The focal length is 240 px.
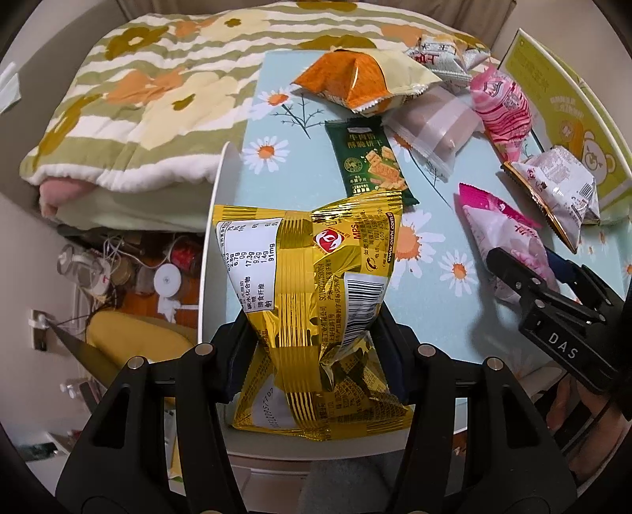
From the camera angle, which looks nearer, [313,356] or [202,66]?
[313,356]

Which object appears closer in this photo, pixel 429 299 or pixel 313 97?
pixel 429 299

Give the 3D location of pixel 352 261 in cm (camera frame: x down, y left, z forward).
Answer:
(0.7, -1.3, 8.6)

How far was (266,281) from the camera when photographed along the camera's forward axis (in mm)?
84

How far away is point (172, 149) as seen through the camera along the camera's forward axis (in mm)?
392

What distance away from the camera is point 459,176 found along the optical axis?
0.192m

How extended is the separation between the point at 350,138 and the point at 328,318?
0.518ft

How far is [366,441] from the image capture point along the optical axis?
0.110 metres

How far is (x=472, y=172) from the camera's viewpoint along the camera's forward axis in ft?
0.637

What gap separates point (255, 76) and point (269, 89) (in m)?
0.340

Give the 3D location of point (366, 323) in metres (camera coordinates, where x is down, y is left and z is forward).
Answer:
(0.031, -0.019, 0.087)

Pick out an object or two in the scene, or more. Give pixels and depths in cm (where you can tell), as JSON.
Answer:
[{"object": "orange bag", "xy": [355, 83], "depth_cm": 14.8}, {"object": "clear wrapped cake", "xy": [434, 130]}, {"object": "green cracker packet", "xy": [369, 158], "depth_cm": 18.1}, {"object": "pink striped bag", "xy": [505, 106], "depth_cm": 16.2}, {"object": "tabletop", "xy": [434, 221], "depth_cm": 17.5}, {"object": "flowered quilt", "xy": [138, 98], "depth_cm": 43.5}]

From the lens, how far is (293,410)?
0.272ft

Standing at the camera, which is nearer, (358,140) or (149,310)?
(358,140)

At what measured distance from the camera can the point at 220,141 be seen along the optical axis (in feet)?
1.309

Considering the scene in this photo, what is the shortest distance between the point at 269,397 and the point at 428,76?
0.825 feet

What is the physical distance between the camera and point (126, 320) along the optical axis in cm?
43.8

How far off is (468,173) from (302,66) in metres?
0.224
